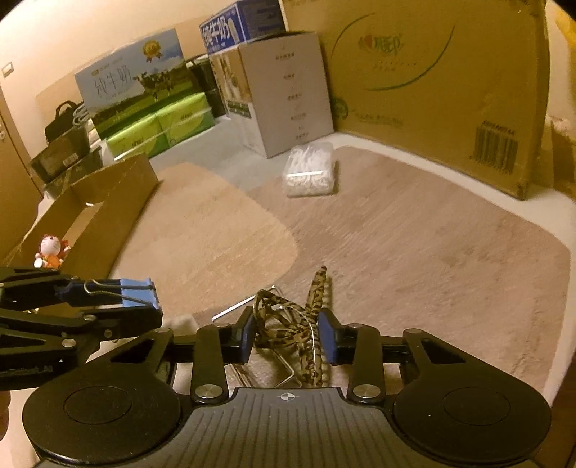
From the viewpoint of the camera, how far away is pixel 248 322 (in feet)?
0.374

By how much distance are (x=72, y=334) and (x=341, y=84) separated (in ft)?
1.424

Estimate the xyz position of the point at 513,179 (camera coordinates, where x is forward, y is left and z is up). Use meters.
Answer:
(0.218, -0.258, 0.079)

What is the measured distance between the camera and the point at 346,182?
12.14 inches

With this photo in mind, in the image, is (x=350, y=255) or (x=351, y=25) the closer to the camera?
(x=350, y=255)

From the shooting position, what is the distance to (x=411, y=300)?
0.603 ft

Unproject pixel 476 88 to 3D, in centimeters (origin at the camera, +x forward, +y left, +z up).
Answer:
(19.4, -20.2, 17.1)

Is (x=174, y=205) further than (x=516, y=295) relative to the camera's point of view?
Yes

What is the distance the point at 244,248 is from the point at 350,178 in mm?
155

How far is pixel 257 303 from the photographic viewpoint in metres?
0.142

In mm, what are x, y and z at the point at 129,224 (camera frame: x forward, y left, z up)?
(336, 223, 35)

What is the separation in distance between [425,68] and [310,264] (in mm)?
262

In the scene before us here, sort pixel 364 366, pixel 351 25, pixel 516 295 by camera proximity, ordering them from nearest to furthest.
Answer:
pixel 364 366, pixel 516 295, pixel 351 25

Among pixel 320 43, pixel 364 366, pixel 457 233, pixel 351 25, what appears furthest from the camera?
pixel 320 43

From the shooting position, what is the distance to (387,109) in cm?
31.6

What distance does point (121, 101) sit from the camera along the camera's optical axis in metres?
0.483

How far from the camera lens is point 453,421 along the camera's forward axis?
0.134ft

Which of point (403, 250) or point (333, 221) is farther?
point (333, 221)

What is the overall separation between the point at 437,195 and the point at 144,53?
26.47 inches

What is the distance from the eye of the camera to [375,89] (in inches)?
12.18

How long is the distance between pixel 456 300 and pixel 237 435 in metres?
0.188

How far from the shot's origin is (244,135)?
428mm

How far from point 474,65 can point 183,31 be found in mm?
1830
